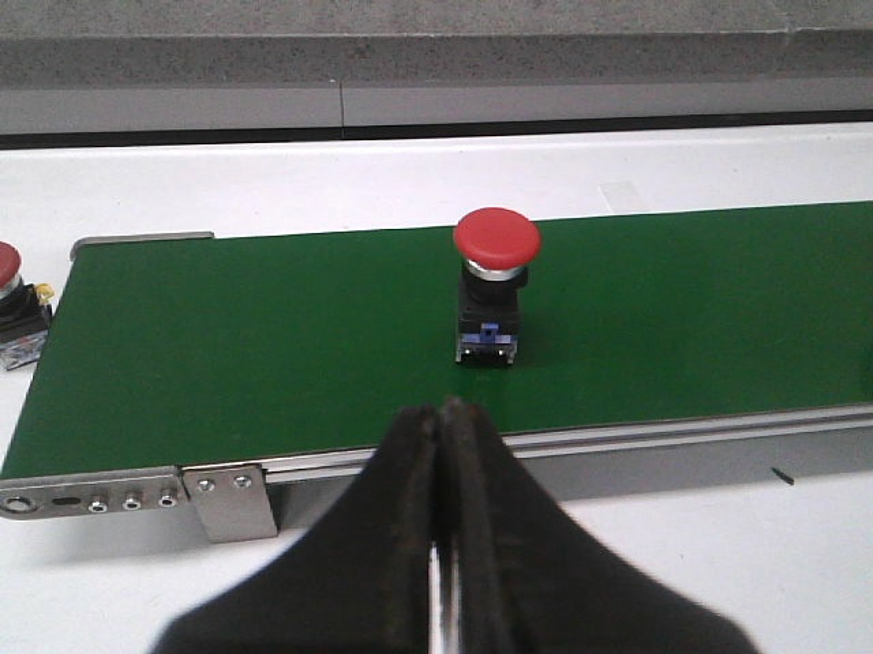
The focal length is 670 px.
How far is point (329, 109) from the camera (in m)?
0.573
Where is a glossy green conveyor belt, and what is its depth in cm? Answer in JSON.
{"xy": [216, 350], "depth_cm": 33.7}
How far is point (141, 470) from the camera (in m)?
0.287
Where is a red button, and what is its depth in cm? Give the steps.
Location: (498, 239)
Endpoints: (454, 238), (540, 238)
Size in the image = 540 - 454 = 86 px
True size ≈ 3.8 cm
Distance = focal length · true size / size in the image = 670 · 3.8 / 86 = 29.6 cm
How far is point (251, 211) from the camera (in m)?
0.518
